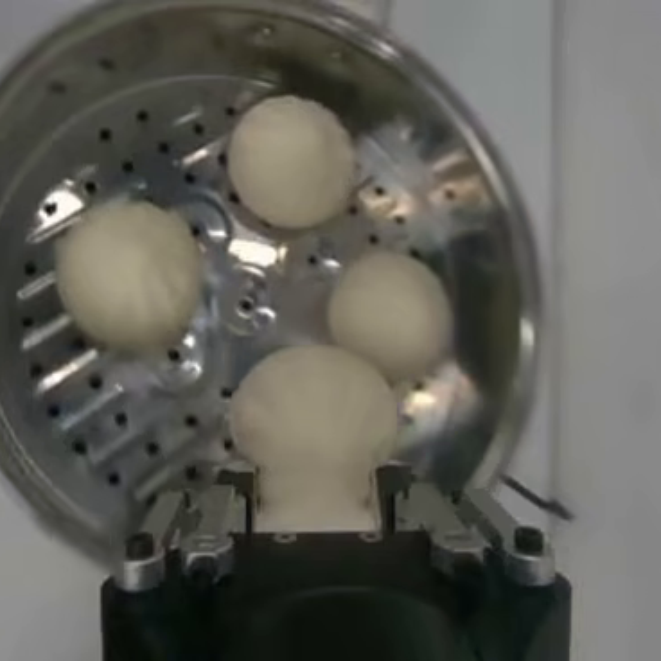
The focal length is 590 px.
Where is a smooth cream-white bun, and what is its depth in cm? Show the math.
Pixel: (291, 146)
Edge pixels: (291, 97), (291, 229)
Size in pixels = 229 - 97 = 132 px
True size ≈ 7.2 cm
Distance = focal length * true size / size in pixels = 590 * 7.2 / 132 = 32.2 cm
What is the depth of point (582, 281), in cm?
55.4
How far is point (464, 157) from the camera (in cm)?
33.5
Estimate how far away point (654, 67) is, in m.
0.590
